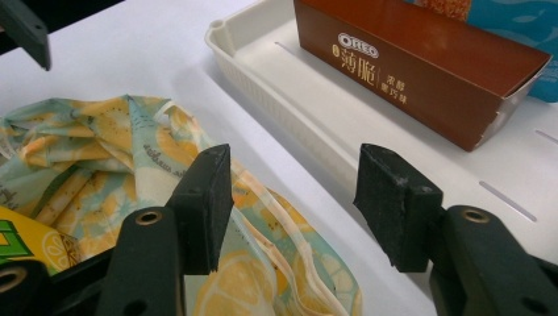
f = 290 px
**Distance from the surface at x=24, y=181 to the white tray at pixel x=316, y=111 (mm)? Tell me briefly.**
Looks like 213 mm.

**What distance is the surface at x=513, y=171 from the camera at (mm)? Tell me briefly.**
Depth: 188 mm.

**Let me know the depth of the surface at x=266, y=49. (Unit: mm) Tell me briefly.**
Roughly 306 mm from the viewpoint.

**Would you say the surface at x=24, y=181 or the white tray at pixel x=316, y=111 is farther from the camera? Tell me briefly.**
The white tray at pixel x=316, y=111, by depth.

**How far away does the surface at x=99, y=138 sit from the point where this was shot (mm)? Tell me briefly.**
The camera is 204 mm from the surface at x=99, y=138.

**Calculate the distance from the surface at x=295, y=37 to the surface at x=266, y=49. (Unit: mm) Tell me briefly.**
About 35 mm, straight-line.

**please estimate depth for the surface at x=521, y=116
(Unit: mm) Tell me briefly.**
Looks like 211 mm.

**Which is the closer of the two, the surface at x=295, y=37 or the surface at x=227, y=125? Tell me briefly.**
The surface at x=227, y=125, I think.

